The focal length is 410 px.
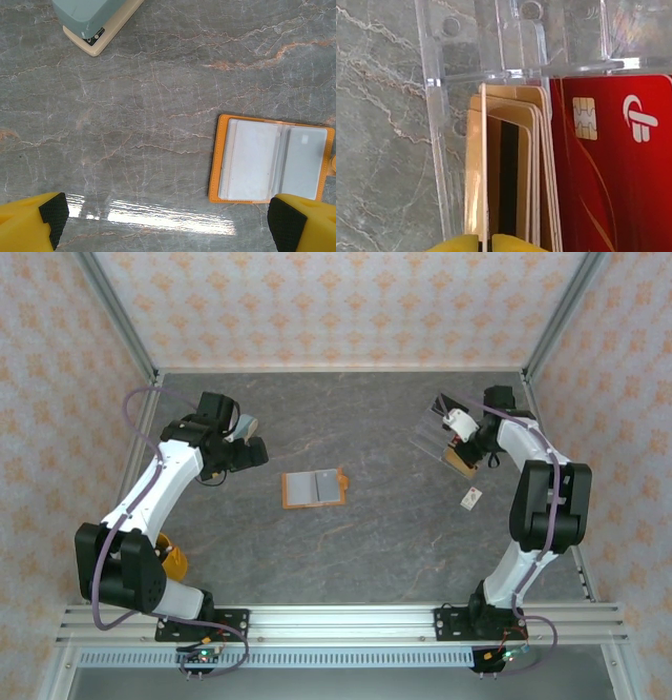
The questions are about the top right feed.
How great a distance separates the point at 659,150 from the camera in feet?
0.291

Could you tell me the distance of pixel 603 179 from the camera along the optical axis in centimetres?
10.5

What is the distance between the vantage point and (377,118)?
14.8cm

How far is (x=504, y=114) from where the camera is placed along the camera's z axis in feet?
0.367

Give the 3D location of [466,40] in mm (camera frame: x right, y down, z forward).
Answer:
(-14, -31, 149)

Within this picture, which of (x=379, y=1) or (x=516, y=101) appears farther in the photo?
(x=379, y=1)

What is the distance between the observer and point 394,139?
5.89 inches

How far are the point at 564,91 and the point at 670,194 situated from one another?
0.128ft

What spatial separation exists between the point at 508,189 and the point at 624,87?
1.59 inches

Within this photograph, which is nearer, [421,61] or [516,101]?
[516,101]

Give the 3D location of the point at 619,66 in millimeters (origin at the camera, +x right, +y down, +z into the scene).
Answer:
(44, -23, 159)

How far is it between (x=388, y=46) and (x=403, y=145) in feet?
0.118

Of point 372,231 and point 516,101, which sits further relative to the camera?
point 372,231

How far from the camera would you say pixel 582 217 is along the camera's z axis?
0.114m

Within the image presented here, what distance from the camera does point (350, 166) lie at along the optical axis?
149 mm

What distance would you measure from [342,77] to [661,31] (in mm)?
122

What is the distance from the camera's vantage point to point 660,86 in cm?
8.6

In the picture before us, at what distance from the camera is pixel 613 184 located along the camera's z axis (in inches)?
4.01

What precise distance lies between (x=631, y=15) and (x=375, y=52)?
0.319 feet

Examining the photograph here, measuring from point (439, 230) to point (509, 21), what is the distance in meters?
0.082

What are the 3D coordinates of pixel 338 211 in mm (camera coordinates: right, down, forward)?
(-61, 31, 150)
